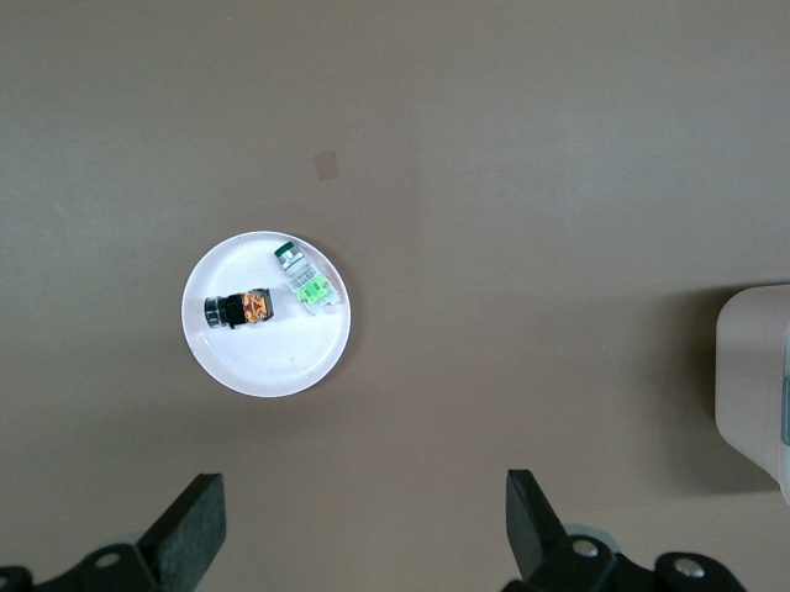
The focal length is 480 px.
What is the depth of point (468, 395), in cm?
56.0
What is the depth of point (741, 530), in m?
0.588
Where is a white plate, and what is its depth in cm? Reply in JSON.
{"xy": [278, 357], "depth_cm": 54.8}
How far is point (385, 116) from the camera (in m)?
0.520
